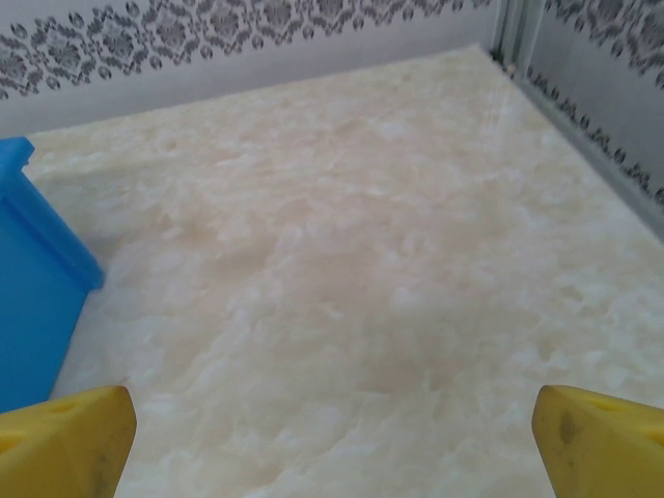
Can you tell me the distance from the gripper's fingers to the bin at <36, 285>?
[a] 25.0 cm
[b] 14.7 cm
a
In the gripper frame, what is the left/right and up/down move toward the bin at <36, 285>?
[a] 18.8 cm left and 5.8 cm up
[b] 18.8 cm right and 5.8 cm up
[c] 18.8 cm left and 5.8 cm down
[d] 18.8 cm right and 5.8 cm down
c
